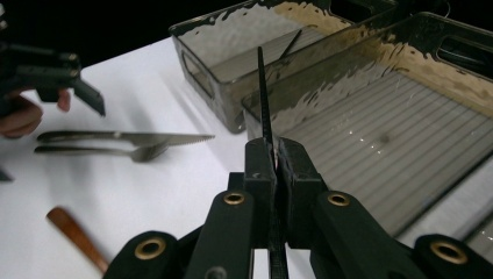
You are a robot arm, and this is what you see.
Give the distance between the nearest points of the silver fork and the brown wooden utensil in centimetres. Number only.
7.0
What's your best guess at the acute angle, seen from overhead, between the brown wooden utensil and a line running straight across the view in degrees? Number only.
34
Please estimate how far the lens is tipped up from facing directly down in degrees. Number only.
41
